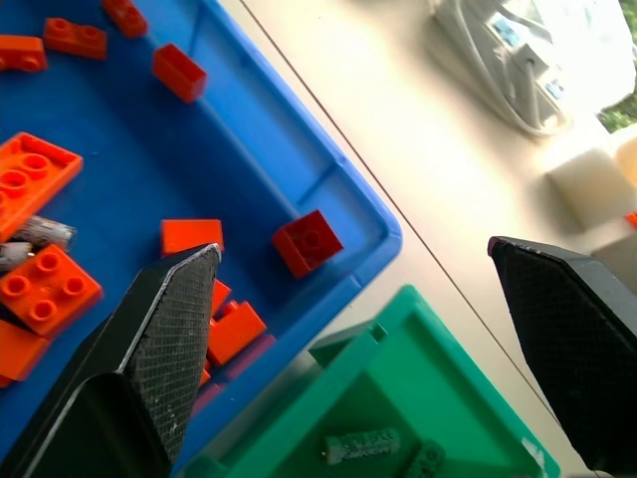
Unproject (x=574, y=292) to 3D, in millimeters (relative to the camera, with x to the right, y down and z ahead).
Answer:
(46, 9, 68)

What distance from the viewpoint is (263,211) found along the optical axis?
24.0 cm

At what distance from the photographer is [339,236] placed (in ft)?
0.753

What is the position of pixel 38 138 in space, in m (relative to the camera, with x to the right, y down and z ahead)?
(-0.132, -0.048, 0.186)

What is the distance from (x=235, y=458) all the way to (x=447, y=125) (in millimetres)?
343

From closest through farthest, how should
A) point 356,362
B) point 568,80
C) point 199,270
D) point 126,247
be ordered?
1. point 199,270
2. point 356,362
3. point 126,247
4. point 568,80

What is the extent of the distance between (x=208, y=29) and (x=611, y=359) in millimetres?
234

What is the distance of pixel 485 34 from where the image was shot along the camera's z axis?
0.394m

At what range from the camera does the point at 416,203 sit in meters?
0.319

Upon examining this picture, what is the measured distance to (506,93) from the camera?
407 millimetres

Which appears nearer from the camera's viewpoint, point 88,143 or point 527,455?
point 527,455

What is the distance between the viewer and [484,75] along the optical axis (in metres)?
0.403

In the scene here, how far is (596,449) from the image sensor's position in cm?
6.3

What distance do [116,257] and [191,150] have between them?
0.261 feet

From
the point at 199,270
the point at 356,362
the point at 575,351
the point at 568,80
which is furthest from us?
the point at 568,80

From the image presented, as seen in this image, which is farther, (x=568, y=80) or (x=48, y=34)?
(x=568, y=80)

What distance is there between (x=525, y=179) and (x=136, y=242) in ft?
1.211

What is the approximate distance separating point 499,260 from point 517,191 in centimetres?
33.1

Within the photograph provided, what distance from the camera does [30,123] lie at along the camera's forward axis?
7.96 inches

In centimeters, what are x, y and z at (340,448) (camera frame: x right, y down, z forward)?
(1.4, 10.6, 19.7)

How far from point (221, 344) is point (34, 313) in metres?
0.076

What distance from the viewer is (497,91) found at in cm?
40.5

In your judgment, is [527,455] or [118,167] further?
[118,167]
